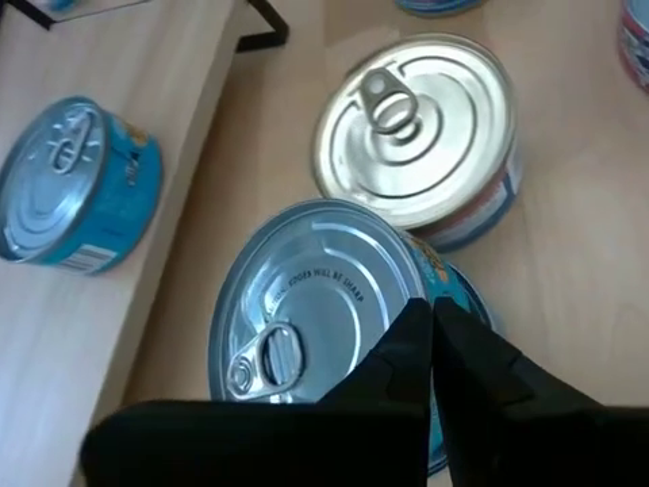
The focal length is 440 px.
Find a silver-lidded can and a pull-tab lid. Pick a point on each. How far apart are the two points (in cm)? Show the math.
Silver-lidded can: pixel (79, 180), depth ≈ 19.8 cm
Pull-tab lid: pixel (49, 173), depth ≈ 21.0 cm
Offset in the image plane ≈ 2.4 cm
Depth offset = 21.0 − 19.8 = 1.2 cm
Straight-line distance = √(offset in the image plane² + depth offset²) = √(2.4² + 1.2²) = 2.7 cm
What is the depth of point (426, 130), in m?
0.151
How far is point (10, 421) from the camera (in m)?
0.227
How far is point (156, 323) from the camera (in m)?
0.247
